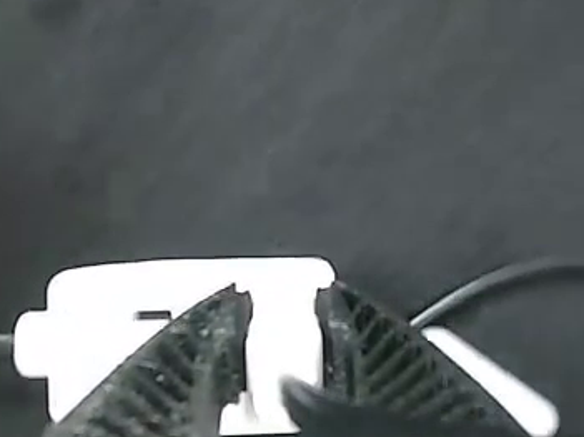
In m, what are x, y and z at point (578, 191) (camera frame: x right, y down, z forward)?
(0.064, -0.006, 0.166)

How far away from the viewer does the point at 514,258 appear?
0.163 metres

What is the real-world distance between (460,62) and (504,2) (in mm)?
19

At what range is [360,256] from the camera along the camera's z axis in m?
0.163

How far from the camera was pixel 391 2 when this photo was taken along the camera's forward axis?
0.173m

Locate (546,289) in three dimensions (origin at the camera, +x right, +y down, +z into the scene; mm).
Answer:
(55, 16, 162)

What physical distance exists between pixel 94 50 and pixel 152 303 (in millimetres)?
69

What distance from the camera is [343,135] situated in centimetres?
16.8

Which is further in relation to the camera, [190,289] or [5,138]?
[5,138]

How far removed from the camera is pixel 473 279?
0.531 ft

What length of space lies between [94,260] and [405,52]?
0.271 feet

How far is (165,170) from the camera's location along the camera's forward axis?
0.166m

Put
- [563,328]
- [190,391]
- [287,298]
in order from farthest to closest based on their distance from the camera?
[563,328], [287,298], [190,391]

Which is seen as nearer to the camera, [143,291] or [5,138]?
[143,291]

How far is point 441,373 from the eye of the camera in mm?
104

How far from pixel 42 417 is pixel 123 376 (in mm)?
62

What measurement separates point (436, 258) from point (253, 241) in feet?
0.131

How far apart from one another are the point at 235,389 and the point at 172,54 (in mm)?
85

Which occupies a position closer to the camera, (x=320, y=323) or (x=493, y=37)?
(x=320, y=323)

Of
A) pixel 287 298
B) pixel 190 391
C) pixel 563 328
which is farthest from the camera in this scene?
pixel 563 328

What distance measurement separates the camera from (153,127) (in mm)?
167

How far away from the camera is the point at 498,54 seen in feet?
0.563

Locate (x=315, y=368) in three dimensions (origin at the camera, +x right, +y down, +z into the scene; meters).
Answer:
(0.004, 0.024, 0.121)
